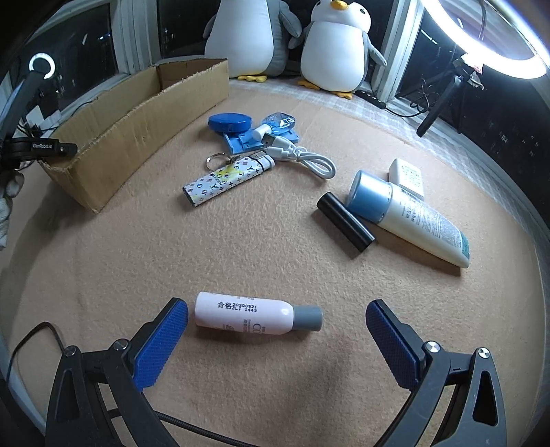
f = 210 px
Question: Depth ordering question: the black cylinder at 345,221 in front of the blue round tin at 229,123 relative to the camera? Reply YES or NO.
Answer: YES

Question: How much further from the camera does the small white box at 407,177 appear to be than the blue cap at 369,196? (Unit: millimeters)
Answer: Roughly 25 mm

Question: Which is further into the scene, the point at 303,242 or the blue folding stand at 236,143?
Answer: The blue folding stand at 236,143

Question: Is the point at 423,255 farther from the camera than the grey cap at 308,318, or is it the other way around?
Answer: The point at 423,255

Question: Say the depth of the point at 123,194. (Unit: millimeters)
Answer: Roughly 161 mm

